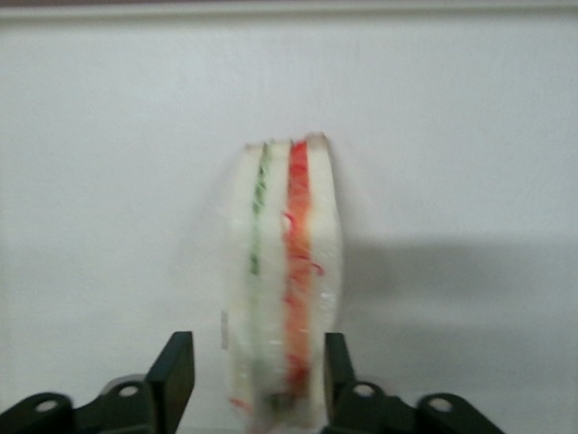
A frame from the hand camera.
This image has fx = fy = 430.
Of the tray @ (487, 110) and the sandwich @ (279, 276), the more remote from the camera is the tray.
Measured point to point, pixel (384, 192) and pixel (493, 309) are 9.3 centimetres apart.
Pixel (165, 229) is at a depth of 25.1 centimetres.
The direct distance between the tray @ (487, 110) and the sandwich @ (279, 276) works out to 14.8 centimetres.
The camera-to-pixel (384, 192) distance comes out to 24.1 centimetres.
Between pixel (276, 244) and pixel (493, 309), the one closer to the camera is pixel (276, 244).
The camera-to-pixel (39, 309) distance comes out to 26.1 centimetres.
